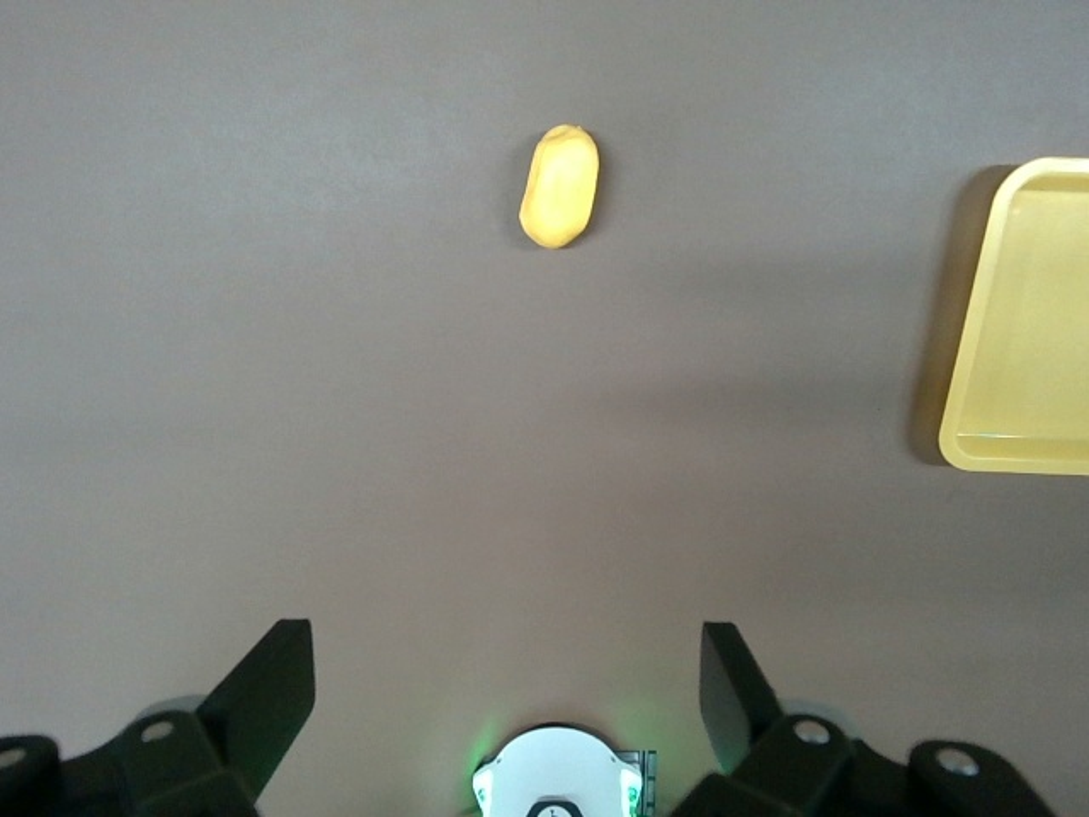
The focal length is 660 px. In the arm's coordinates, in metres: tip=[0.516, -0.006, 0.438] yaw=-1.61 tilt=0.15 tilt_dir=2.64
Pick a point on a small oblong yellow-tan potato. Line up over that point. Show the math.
Small oblong yellow-tan potato: pixel (557, 203)
Going straight down, the gripper lands at: (570, 377)
Error right in the image: about -0.007 m
Error up in the image: about 0.146 m
Image right, in the arm's axes = (cos(yaw), sin(yaw)) = (cos(-1.61), sin(-1.61)) = (-0.039, -0.999)
Image up, in the arm's axes = (-sin(yaw), cos(yaw)) = (0.999, -0.039)
Move = error right * image right + error up * image up = -0.007 * (-0.039, -0.999) + 0.146 * (0.999, -0.039) = (0.146, 0.001) m
Target = tip + move = (0.516, -0.006) + (0.146, 0.001) = (0.662, -0.005) m
Distance to move = sqrt(0.146^2 + 0.001^2) = 0.146 m
Lined up before the move (within 0.02 m)? 0.146 >= 0.02, so no
